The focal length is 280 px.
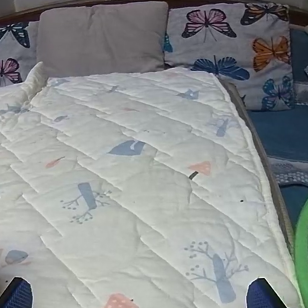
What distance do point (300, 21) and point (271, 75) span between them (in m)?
0.42

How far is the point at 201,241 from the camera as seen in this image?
0.24 m

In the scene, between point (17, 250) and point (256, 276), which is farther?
point (17, 250)

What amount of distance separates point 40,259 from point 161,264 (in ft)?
0.36

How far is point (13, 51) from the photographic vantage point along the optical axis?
1.16m

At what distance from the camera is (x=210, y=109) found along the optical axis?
0.46 m

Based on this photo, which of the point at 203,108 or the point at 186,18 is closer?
the point at 203,108

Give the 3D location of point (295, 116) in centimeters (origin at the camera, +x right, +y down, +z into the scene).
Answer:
(61.9, -18.7, 113.6)

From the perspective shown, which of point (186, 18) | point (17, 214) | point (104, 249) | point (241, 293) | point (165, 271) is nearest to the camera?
point (241, 293)

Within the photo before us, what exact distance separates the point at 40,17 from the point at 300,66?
4.124 feet

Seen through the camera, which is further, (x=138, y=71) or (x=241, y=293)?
(x=138, y=71)

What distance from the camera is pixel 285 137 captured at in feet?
3.23

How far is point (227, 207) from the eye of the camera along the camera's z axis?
0.904 ft

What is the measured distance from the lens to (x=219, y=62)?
3.661 ft

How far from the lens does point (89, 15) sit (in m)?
1.13

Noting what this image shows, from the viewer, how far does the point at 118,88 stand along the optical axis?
54.6 centimetres

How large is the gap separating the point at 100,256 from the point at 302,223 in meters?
0.19

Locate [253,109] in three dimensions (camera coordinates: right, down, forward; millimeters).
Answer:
(425, -200, 1159)

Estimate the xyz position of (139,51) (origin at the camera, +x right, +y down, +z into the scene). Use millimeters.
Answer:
(-56, -433, 1140)

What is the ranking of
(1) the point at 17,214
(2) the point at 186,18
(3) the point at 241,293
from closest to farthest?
(3) the point at 241,293
(1) the point at 17,214
(2) the point at 186,18

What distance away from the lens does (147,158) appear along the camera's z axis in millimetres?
348

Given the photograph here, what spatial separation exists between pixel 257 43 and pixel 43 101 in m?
0.94

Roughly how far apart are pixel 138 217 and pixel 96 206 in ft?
0.15
